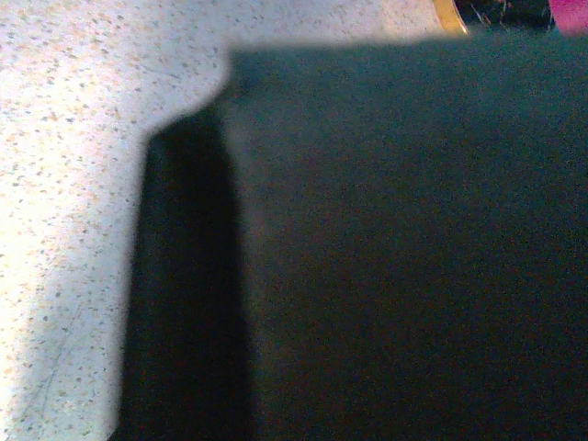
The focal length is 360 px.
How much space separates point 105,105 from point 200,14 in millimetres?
99

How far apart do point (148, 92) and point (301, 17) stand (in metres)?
0.140

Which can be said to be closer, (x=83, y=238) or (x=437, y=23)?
(x=83, y=238)

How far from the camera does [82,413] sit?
27.1 cm

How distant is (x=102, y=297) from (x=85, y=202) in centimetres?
7.2

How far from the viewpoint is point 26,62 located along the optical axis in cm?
23.5

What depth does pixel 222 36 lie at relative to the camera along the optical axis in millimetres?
276

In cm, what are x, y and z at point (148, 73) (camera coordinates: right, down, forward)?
(-10.7, -10.7, 26.1)

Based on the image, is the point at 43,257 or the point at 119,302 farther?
the point at 119,302

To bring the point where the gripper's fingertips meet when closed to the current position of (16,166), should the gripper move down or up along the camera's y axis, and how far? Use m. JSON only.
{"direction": "up", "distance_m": 0.070}

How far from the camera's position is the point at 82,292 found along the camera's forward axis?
0.262 meters

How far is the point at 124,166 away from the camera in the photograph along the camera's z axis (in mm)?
263

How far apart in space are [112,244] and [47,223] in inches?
1.76

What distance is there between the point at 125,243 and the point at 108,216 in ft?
0.077

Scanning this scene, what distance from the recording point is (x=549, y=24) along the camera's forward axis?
0.363 metres

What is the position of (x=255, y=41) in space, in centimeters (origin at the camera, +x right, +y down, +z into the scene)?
(-3.0, -14.3, 28.5)

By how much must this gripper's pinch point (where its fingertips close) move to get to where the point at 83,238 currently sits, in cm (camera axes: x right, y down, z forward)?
(-15.5, -2.1, 16.5)

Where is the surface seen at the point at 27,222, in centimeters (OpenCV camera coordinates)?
(-18.5, 0.2, 24.5)

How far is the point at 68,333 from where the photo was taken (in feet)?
0.858

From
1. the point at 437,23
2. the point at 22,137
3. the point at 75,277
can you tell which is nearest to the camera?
the point at 22,137

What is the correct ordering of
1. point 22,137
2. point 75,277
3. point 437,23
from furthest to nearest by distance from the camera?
point 437,23
point 75,277
point 22,137

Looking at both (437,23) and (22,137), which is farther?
(437,23)

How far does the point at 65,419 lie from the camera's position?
26.7cm

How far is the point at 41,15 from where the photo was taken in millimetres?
235

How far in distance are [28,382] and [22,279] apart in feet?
0.250

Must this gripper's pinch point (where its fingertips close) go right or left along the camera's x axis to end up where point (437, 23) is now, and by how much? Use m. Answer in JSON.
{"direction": "right", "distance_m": 0.137}

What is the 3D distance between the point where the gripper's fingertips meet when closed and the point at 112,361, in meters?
0.242
